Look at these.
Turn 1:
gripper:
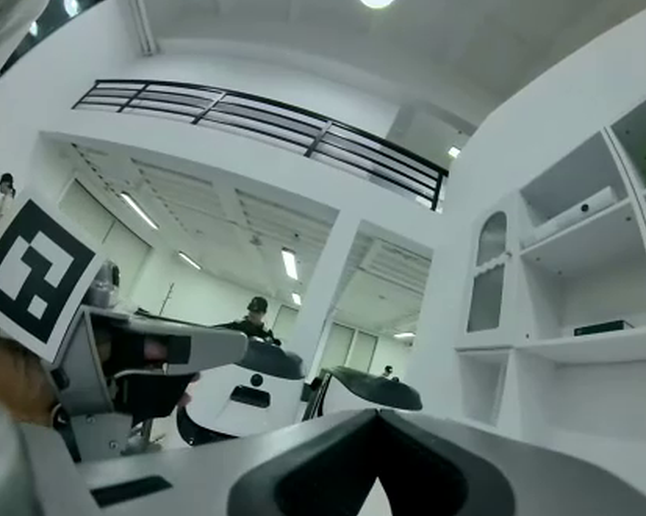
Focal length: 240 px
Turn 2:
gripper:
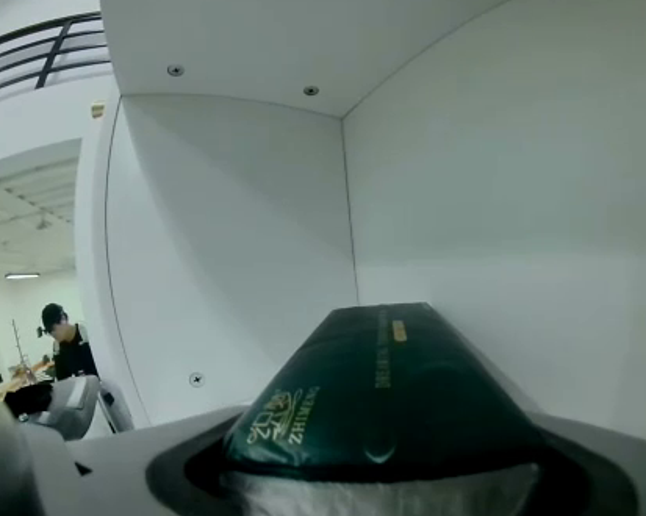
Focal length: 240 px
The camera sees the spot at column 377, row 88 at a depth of 21.2 centimetres.
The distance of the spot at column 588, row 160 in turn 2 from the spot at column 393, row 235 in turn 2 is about 15.6 centimetres.
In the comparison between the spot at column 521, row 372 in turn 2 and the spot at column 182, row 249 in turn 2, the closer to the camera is the spot at column 521, row 372 in turn 2.
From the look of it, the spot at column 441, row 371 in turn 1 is 114.9 centimetres from the camera.
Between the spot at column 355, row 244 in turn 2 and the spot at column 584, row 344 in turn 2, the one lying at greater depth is the spot at column 355, row 244 in turn 2.
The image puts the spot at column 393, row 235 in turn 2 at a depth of 20.7 centimetres.
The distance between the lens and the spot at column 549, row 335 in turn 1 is 50.2 centimetres.
